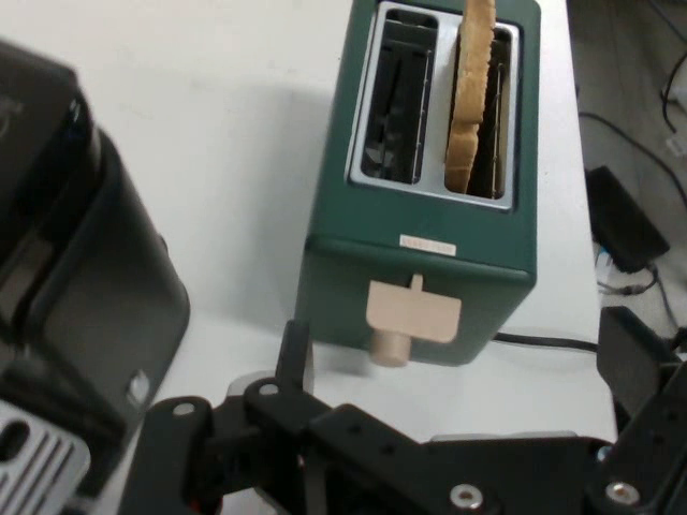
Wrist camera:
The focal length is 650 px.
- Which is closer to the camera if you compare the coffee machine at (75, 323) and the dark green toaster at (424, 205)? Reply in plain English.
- The coffee machine is closer to the camera.
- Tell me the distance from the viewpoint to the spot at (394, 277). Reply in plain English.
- Close to 14.1 inches.
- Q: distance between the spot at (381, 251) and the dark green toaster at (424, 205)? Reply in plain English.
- Approximately 1.5 inches.
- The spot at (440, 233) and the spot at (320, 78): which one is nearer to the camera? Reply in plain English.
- The spot at (440, 233) is the nearer one.
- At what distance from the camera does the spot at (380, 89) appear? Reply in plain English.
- 18.8 inches, roughly.
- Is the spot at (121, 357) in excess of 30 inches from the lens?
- no
